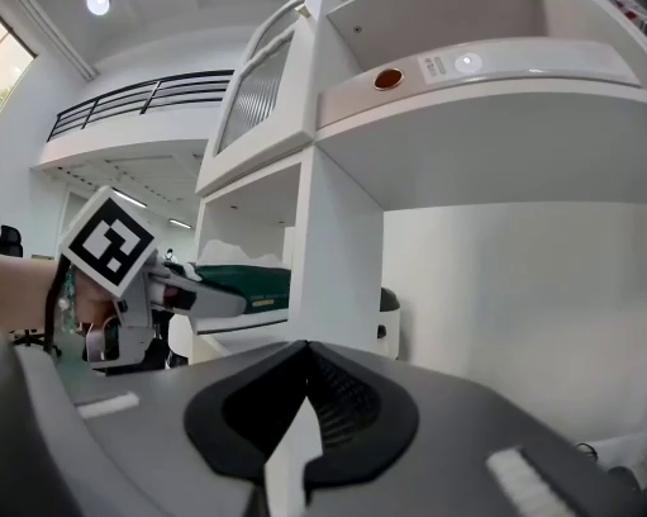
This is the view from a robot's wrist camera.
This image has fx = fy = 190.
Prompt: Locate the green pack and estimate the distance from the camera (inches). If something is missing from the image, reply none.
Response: (237, 274), 8.3 inches

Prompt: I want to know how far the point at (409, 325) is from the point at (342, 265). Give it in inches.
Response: 40.2 inches.

